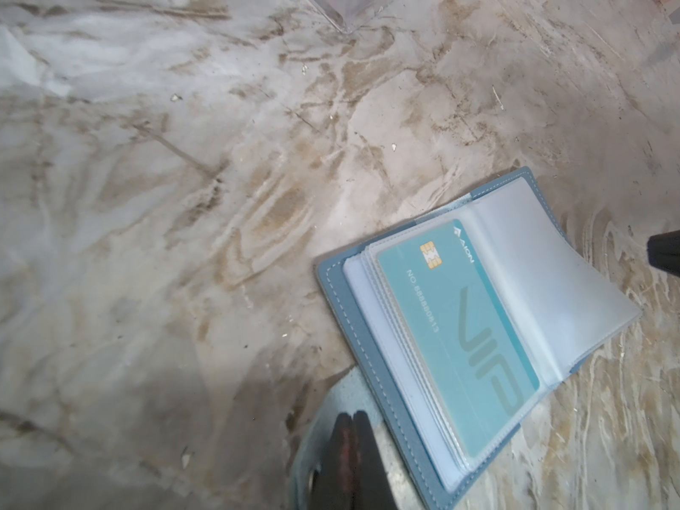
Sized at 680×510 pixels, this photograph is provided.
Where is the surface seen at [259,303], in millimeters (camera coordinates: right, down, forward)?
(-31, 18, 110)

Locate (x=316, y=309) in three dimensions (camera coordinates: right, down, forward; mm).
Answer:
(-9, 21, 116)

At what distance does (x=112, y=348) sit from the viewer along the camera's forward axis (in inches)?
3.61

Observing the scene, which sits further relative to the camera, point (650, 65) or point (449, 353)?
point (650, 65)

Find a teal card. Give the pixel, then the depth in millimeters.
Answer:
[456,335], 124 millimeters

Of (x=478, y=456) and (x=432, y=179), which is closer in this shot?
(x=478, y=456)

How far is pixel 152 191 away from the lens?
4.33 inches

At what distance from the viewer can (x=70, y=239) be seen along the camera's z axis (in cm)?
9.7

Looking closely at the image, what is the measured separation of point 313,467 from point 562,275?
15.9cm

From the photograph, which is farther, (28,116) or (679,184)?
(679,184)

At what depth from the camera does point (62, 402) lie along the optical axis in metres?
0.084

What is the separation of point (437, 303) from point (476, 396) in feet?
0.132

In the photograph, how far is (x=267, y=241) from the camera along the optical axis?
118 millimetres

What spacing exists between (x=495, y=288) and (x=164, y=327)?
5.63 inches

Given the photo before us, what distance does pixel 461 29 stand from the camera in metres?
0.217

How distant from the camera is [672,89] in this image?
34.8 cm

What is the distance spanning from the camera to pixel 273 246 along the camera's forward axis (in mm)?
119
